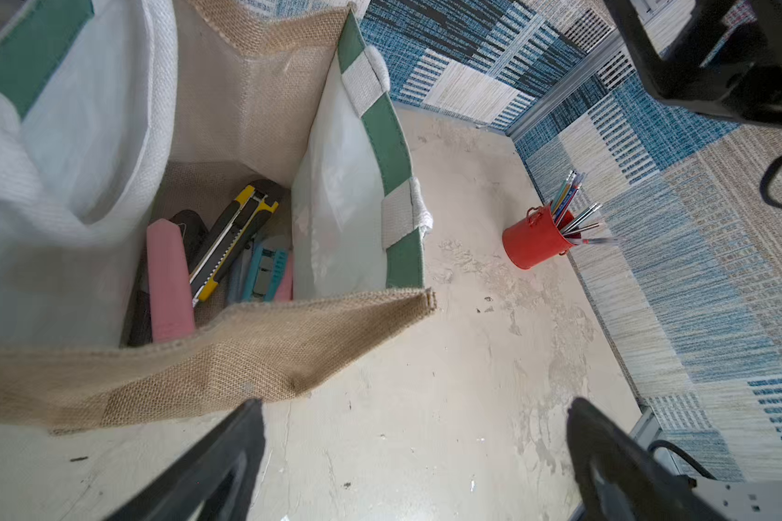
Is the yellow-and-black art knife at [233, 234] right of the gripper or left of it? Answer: Confirmed: left.
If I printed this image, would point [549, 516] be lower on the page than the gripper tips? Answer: Yes.
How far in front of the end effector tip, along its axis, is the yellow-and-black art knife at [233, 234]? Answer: About 226 mm.
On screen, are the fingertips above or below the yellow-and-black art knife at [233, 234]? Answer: In the image, the fingertips are below the yellow-and-black art knife at [233, 234].
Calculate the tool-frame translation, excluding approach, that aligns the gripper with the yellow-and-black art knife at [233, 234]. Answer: You'd move 191 mm left and 57 mm down.
